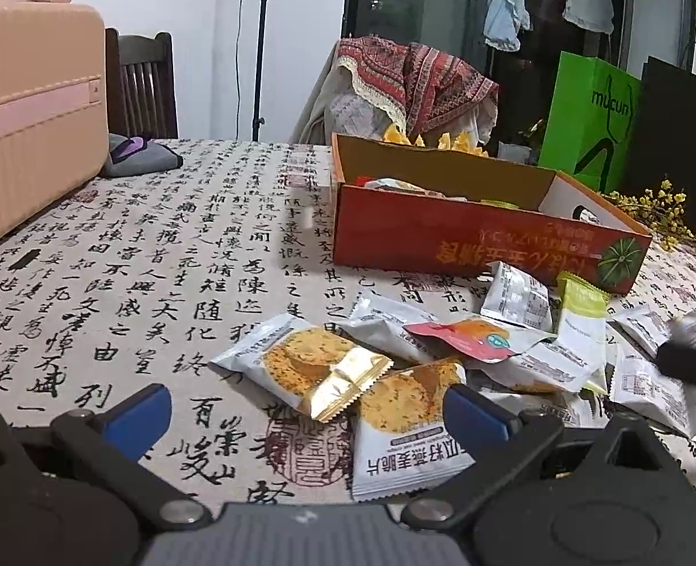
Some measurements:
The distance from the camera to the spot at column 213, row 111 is 68.6 inches.
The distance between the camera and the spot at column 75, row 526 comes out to 1.8 inches.
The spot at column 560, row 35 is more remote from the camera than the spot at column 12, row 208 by 96.4 inches.
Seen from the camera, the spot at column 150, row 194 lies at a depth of 18.2 inches.
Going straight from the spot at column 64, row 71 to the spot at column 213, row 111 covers 60.0 inches.
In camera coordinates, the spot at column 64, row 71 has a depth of 13.7 inches.
